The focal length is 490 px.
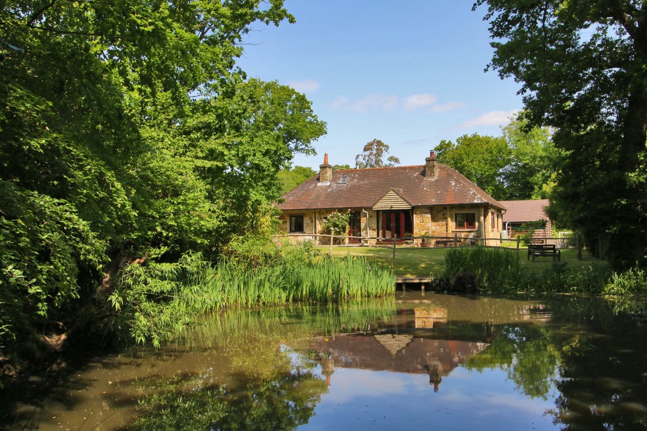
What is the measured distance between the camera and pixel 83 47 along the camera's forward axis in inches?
203

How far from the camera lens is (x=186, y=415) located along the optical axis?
5602 millimetres

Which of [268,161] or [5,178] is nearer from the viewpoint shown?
[5,178]

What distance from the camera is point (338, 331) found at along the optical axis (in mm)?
9984

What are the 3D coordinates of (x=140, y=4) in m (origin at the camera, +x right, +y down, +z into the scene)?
(-1.97, -2.28, 5.34)

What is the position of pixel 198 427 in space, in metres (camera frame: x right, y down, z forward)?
(-1.35, 2.28, 5.32)

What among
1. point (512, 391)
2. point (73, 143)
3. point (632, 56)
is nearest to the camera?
point (73, 143)

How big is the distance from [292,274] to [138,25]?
29.5ft

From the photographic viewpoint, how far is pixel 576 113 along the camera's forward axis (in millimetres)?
14180

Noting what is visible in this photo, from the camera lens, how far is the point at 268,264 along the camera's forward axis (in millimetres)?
13836

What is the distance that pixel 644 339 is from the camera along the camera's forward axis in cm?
855

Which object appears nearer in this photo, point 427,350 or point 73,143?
point 73,143

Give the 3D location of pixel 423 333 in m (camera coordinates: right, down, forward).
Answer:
(1.95, 2.31, 9.66)

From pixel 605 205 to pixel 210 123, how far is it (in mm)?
10721

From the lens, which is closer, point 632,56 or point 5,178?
point 5,178

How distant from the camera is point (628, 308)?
11562 mm

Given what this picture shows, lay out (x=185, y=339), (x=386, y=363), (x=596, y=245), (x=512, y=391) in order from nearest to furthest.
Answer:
1. (x=512, y=391)
2. (x=386, y=363)
3. (x=185, y=339)
4. (x=596, y=245)

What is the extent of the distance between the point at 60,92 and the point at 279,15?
13.8 metres

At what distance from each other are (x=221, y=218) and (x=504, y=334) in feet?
24.2

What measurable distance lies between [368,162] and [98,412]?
6942cm

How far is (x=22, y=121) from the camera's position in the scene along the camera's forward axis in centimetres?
433

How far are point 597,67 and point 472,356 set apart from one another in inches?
392

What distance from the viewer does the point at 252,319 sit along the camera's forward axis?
11242 mm
